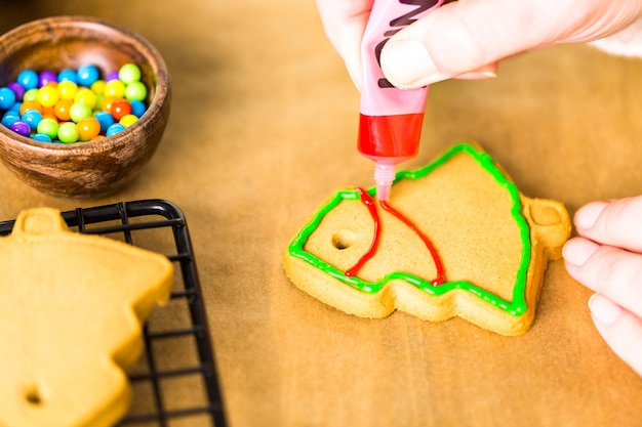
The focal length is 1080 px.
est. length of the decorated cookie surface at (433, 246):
0.091 meters
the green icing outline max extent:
0.074 meters
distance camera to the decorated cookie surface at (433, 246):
0.343 meters
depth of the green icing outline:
0.332 meters
